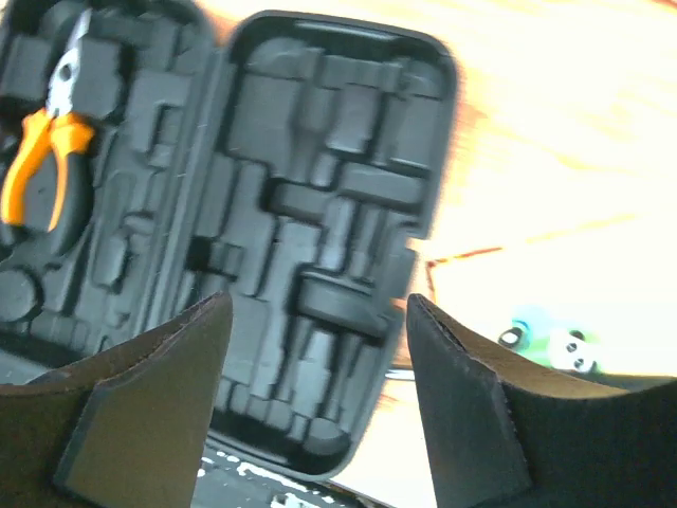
Prompt: Along the approach axis only, how far from the fingertips to the orange-handled pliers?
Response: 0.151 m.

Prompt: Left or right of the claw is the black tool case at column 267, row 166?
Response: Left.

Prompt: How far to the left or right of where the gripper is pointing is the orange-handled pliers?
Response: 0.176 m left.

Prompt: What's the z-distance of the black tool case from the camera?
Response: 0.252 m.

